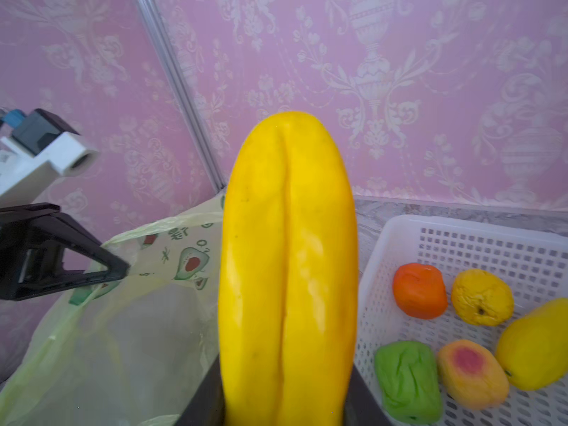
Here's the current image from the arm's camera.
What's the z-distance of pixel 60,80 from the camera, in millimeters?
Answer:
It's about 533 mm away.
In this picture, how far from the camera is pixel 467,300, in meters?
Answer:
The camera is 0.329 m from pixel 467,300.
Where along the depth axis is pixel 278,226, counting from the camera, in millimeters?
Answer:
Depth: 65 mm.
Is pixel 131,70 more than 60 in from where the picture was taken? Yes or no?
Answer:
No
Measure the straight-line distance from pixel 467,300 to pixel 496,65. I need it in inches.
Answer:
Roughly 14.8 in in a straight line.
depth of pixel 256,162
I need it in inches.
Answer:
The depth is 2.8 in.
